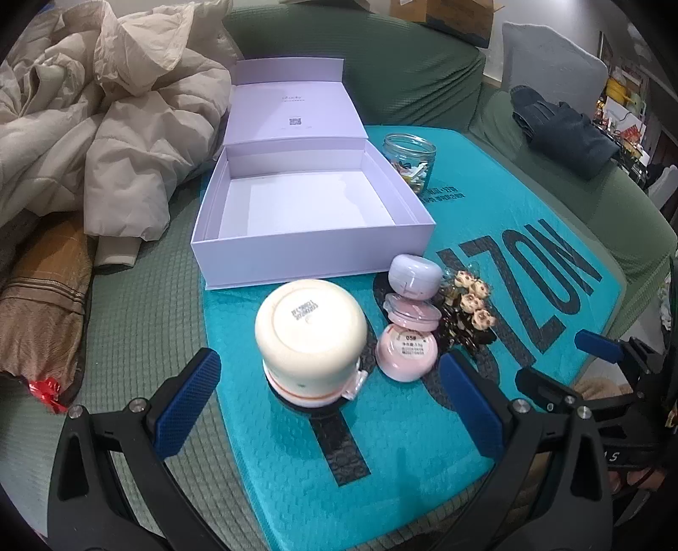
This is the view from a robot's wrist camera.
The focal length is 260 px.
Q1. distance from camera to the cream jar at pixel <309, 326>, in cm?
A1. 11.4cm.

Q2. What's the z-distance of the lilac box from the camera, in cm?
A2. 33.7cm.

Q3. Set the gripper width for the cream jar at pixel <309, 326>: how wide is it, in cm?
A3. 4.9cm.

